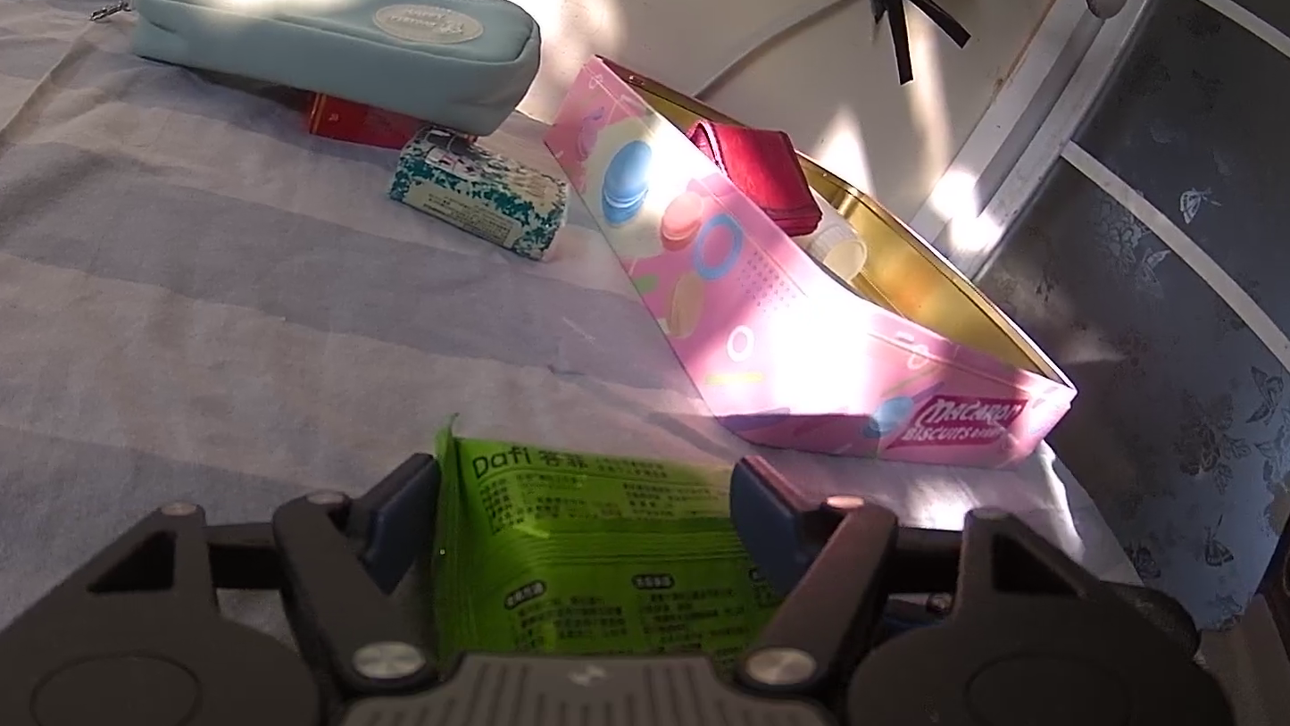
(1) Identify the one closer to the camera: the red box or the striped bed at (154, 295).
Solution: The striped bed is the nearer one.
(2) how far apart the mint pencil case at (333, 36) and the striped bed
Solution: 6.5 in or so.
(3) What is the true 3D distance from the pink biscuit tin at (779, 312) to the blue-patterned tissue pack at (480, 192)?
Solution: Looks like 5.1 in.
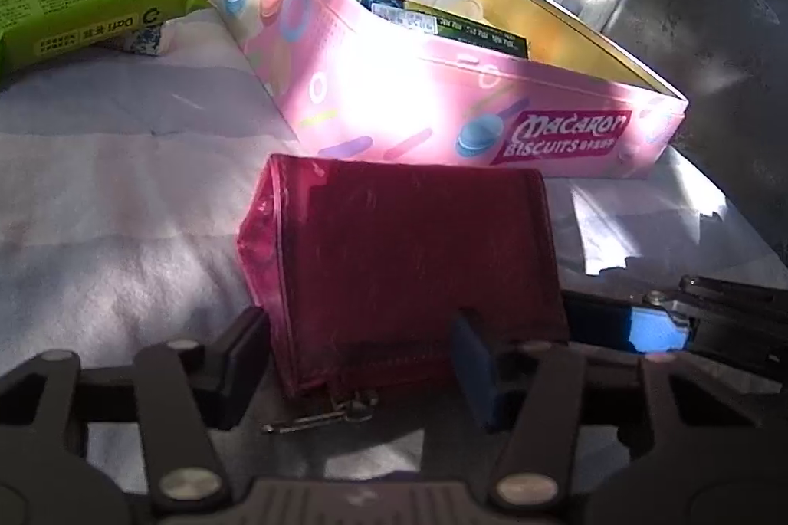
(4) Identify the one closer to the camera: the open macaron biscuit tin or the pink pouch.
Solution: The pink pouch is the nearer one.
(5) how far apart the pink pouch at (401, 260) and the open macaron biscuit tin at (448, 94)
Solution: 4.9 in or so.
